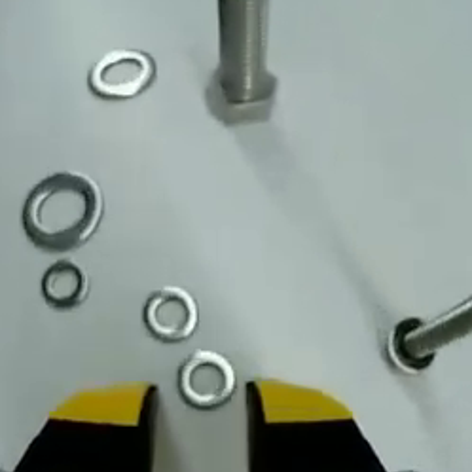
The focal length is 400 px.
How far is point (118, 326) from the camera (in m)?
0.137
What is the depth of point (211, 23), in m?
0.216
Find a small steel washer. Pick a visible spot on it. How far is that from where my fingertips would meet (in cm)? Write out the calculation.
Where the fingertips would meet: pixel (197, 389), depth ≈ 12.5 cm
Small steel washer: pixel (167, 294), depth ≈ 14.1 cm
Forward = object depth − fingertip depth = 14.1 − 12.5 = 1.6 cm
Right of the fingertips ≈ -1.0 cm
Down from the fingertips ≈ -3.0 cm
Total distance = √(forward² + right² + down²) = √(1.6² + (-1.0)² + (-3.0)²) = 3.5 cm
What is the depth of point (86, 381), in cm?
12.8
